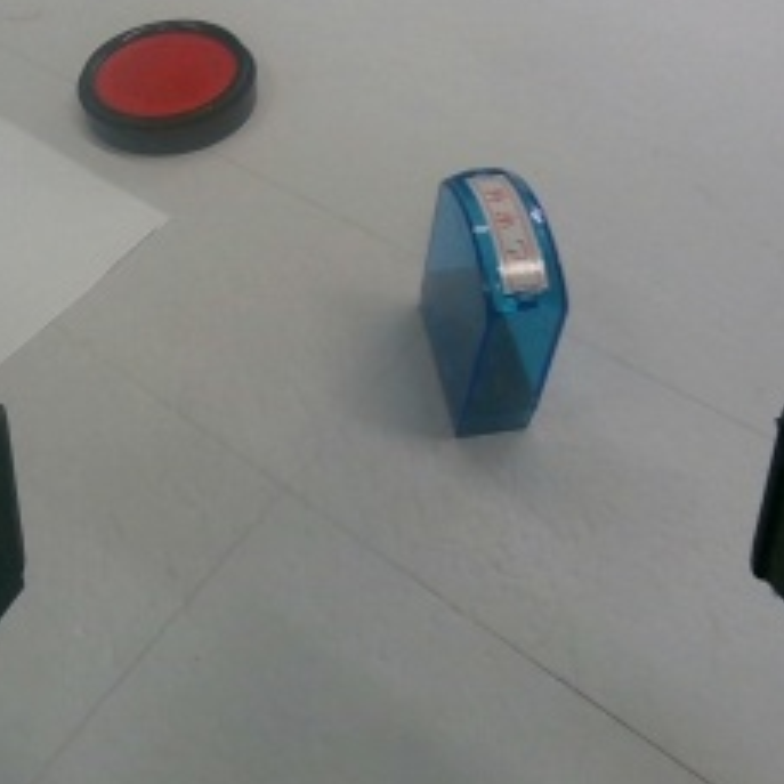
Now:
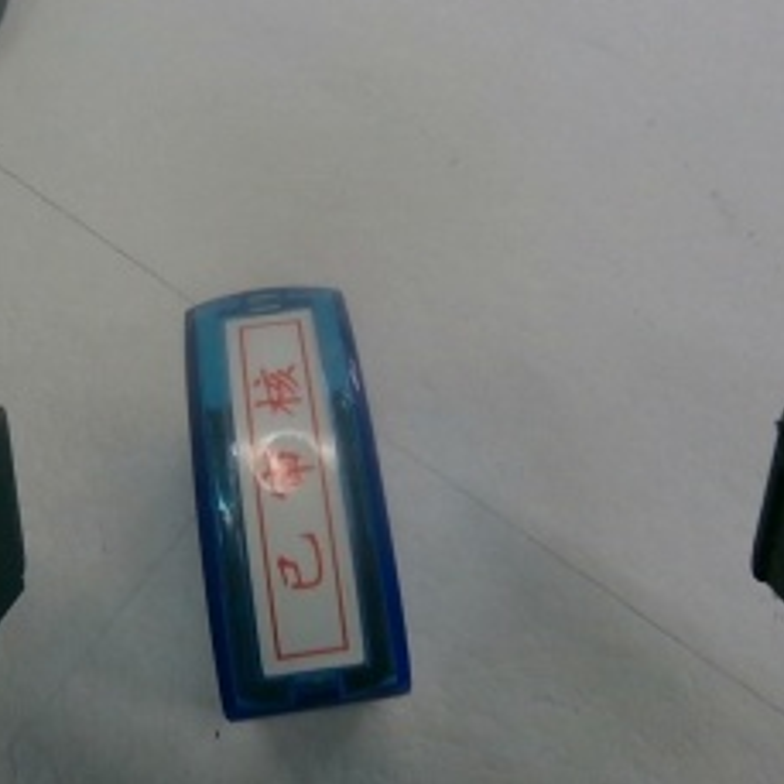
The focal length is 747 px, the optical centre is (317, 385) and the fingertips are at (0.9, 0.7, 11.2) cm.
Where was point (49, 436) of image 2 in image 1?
[315, 310]
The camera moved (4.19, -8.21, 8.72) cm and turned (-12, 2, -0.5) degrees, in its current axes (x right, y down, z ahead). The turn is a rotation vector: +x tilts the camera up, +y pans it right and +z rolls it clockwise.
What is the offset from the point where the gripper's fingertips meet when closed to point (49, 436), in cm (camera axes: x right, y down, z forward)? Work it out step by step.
In image 1: (315, 310)
Lens distortion: small
Corrected for the turn = (315, 310) rotated by (12, -2, 0.5) degrees = (290, 146)
Shift in y = 146 − 436 = -290 px
Pixels from centre = 146 − 385 = -239 px
Depth = (focal length × move down − pixels from centre × move ahead) ÷ shift = (747 × (-8.21) − (-239) × 8.72) ÷ (-290) = (-6132.87 − (-2084.08)) ÷ (-290) = -4048.79 ÷ (-290) = 14.0 cm
Right of the camera = (x − centre x) × depth ÷ focal length = (49 − 317) × 14.0 ÷ 747 = -5.0 cm
Down from the camera = (y − centre y) × depth ÷ focal length = (436 − 385) × 14.0 ÷ 747 = 1.0 cm
Offset = (right, down, depth) − fingertips = (-5.0, 1.0, 14.0) − (0.9, 0.7, 11.2) = (-5.9, 0.3, 2.8) cm
Between the fingers? no
